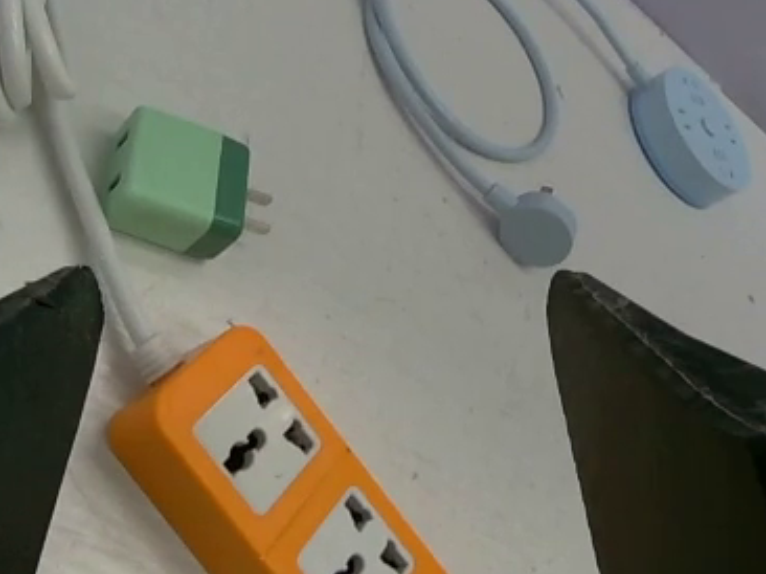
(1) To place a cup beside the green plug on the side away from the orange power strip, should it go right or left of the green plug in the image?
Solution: Left
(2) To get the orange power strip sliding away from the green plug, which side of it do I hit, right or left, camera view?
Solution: Left
